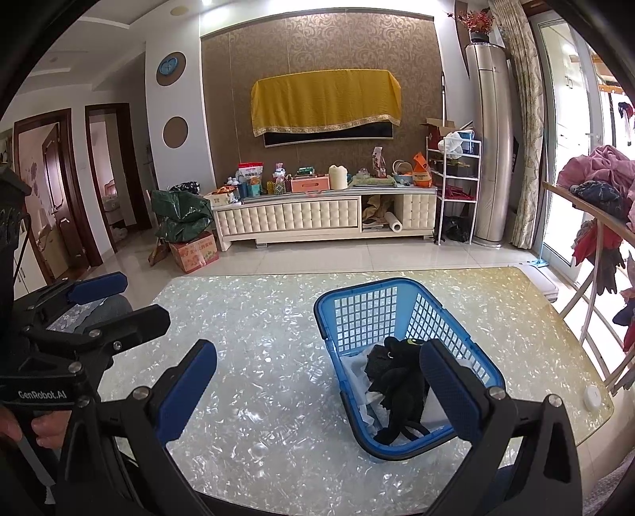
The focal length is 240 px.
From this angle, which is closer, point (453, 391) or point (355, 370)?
point (453, 391)

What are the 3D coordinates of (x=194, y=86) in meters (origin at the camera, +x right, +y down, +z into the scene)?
(-1.078, -1.584, 1.443)

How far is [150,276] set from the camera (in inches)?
65.97

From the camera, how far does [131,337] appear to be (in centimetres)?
9.0

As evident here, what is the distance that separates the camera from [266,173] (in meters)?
1.792

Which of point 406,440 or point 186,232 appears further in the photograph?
point 186,232

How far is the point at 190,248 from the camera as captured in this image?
1.577 m

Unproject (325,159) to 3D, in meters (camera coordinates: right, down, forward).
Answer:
(0.047, -0.867, 1.768)

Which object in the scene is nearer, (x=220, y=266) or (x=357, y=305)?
(x=357, y=305)

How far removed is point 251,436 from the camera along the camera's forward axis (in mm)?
291

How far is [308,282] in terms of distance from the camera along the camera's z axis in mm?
642

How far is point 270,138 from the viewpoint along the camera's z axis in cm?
167.7

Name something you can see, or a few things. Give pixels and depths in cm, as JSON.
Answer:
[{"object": "blue basket", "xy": [357, 313], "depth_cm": 39.5}, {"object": "black plush toy", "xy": [397, 373], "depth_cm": 27.4}, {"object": "tabletop", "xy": [258, 317], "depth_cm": 53.2}]

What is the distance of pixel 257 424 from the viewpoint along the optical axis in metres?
0.310

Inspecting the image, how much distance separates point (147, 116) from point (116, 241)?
2.039 m

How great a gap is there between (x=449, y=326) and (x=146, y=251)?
9.239 ft

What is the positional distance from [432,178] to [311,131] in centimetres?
96.8

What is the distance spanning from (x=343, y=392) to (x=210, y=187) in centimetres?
216.4
